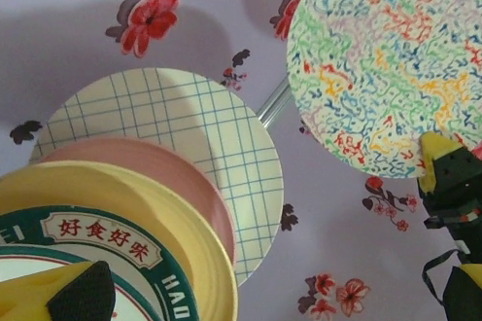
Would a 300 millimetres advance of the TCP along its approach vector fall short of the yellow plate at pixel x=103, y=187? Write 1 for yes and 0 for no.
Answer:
0
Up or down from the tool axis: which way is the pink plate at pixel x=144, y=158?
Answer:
Down.
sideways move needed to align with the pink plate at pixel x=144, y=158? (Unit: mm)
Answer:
Left by 103 millimetres.
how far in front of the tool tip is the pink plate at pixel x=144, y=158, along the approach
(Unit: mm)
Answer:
~173 millimetres.
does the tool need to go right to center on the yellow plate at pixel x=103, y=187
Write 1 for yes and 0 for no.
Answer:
0
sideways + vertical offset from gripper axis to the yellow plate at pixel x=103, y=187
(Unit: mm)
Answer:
Left by 117 millimetres and down by 78 millimetres.
